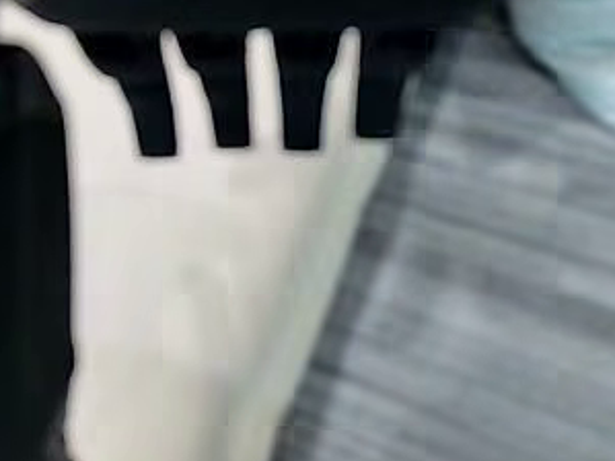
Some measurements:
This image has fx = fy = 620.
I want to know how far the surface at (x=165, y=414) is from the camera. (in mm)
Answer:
Roughly 303 mm.
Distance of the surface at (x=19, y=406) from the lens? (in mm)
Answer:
Roughly 82 mm.
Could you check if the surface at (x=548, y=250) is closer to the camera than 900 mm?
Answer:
Yes.
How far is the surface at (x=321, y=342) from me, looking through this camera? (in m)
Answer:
Roughly 0.666 m.
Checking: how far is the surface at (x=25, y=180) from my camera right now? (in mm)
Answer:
Roughly 72 mm.
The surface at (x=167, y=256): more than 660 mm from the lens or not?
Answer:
No.
